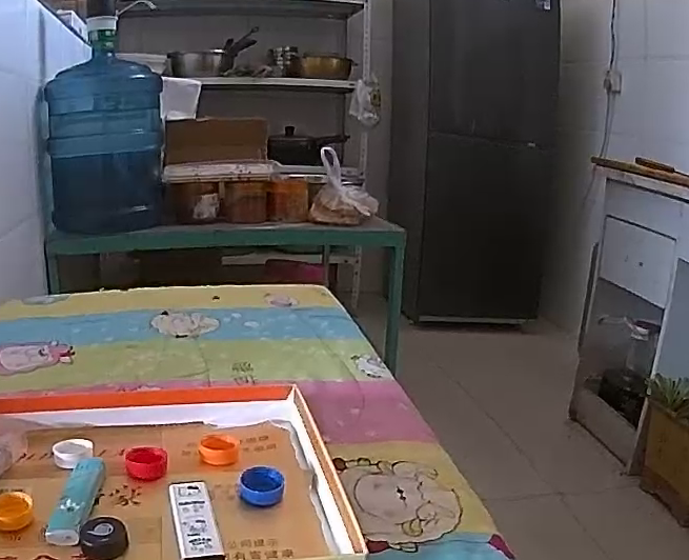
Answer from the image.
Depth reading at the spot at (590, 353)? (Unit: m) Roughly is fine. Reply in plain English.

From the lens, the spot at (590, 353) is about 1.8 meters away.

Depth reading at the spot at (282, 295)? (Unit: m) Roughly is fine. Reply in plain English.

From the lens, the spot at (282, 295) is about 0.9 meters away.

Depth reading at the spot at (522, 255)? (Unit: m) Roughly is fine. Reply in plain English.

From the lens, the spot at (522, 255) is about 2.6 meters away.

